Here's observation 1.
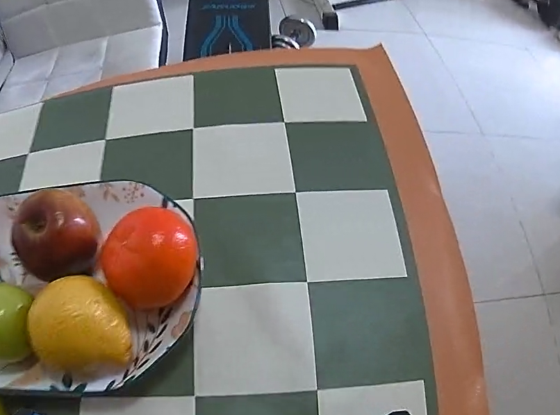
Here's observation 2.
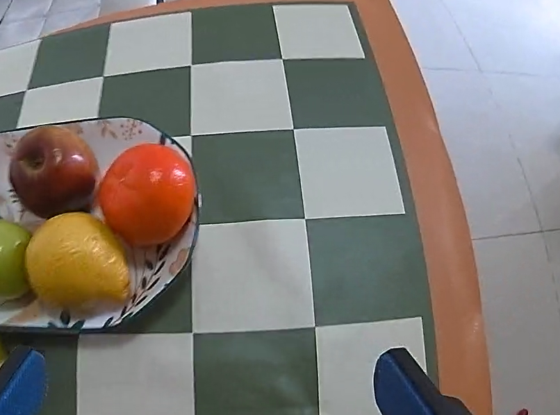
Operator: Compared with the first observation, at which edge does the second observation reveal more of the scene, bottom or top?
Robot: bottom
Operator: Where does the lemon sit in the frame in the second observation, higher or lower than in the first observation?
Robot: higher
